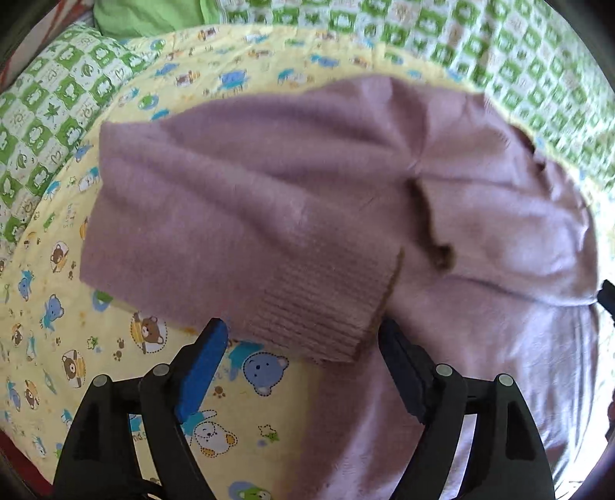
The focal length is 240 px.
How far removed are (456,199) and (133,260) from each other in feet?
0.728

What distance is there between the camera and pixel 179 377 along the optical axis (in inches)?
2.49

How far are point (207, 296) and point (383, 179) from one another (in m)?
0.133

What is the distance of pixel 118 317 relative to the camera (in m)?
0.124

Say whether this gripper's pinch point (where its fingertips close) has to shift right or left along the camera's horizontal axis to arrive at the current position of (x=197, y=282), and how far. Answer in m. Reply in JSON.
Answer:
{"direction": "left", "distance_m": 0.061}

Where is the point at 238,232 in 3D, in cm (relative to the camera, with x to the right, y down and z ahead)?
(-3.7, -1.5, 13.0)

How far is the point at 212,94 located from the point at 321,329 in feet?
0.807

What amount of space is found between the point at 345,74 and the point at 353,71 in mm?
13

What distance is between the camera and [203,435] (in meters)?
0.104

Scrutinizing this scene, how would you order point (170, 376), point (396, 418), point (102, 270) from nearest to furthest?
point (170, 376) → point (396, 418) → point (102, 270)

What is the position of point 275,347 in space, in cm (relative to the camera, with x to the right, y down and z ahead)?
(-1.5, 4.6, 11.8)

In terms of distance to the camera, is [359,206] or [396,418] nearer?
[396,418]

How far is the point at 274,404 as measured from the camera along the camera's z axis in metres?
0.114

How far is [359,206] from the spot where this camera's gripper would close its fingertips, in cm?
7.7

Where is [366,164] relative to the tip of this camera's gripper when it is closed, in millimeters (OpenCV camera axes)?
(41, -97, 15)

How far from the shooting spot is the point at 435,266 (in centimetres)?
12.9

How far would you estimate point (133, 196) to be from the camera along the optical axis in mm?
131

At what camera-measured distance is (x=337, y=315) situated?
115 mm

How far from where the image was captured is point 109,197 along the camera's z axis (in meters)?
0.130

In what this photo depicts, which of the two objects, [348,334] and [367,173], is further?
[367,173]

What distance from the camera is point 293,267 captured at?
124mm

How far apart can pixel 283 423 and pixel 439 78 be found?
411 millimetres

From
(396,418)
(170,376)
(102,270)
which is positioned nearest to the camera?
(170,376)

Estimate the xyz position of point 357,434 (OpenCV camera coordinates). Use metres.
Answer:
(0.028, 0.093, 0.098)

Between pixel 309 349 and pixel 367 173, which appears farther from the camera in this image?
pixel 367 173

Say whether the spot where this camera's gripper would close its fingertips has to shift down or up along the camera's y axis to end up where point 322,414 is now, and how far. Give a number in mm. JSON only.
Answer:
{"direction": "down", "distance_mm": 50}

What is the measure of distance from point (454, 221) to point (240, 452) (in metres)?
0.198
